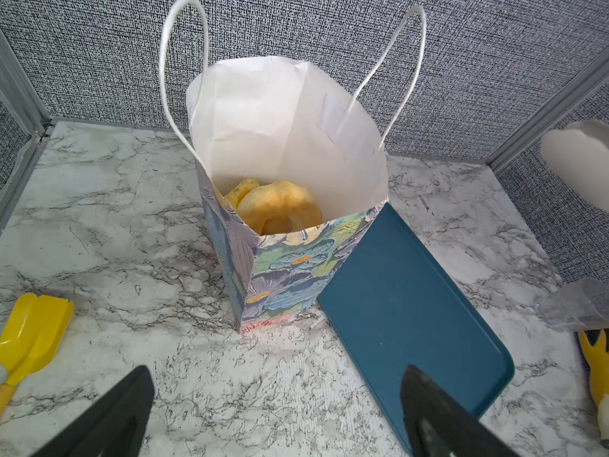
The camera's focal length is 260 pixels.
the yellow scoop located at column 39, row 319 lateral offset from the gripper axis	left 30.4 cm
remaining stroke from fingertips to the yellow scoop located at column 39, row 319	19.2 cm
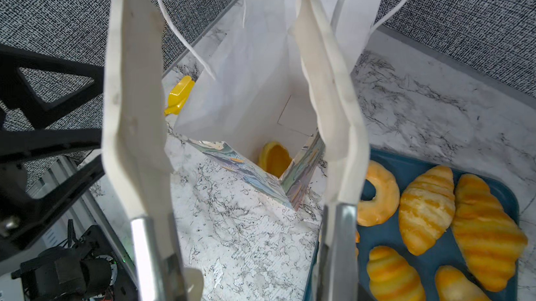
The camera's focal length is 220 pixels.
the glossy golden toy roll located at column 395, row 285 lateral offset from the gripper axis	right 19.8 cm
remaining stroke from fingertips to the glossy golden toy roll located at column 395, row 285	12.6 cm
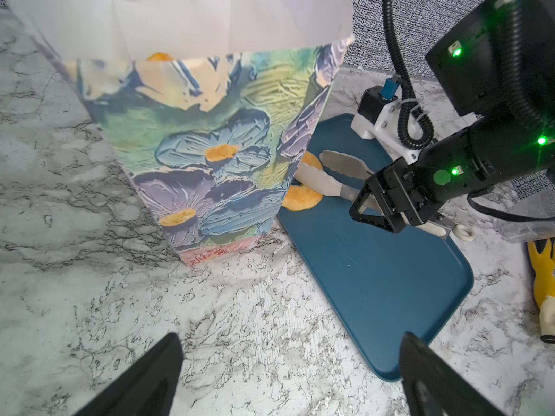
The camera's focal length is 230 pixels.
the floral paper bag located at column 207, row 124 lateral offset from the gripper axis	left 3.5 cm
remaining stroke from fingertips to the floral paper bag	5.0 cm
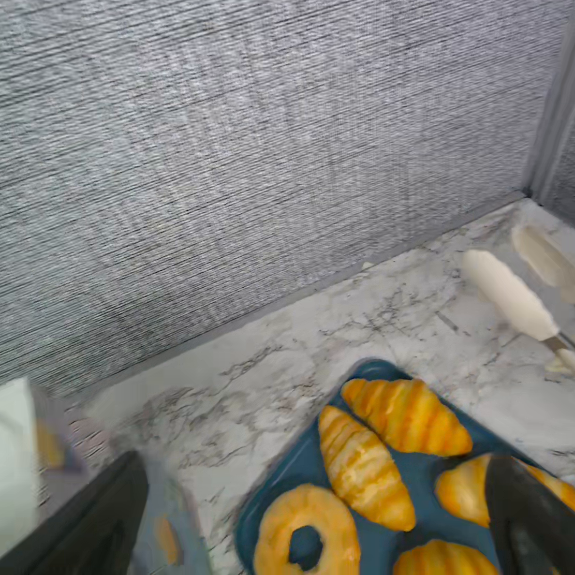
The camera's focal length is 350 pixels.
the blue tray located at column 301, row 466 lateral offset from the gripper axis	left 0.8 cm
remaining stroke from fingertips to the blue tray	20.8 cm
